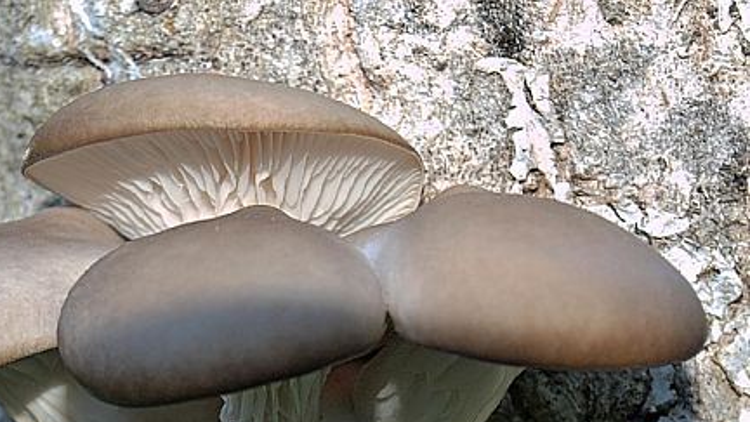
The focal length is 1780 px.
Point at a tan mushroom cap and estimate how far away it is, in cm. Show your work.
Location: (221, 155)
Endpoints: (30, 145), (419, 165)
Size in the image = sqrt((419 - 30)^2 + (165 - 145)^2) = 390 px
True size ≈ 7.0 cm
Distance from the camera = focal length * true size / size in the image = 1780 * 7.0 / 390 = 31.9 cm
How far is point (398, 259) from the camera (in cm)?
29.6
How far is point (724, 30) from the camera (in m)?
0.356
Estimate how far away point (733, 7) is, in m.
0.356
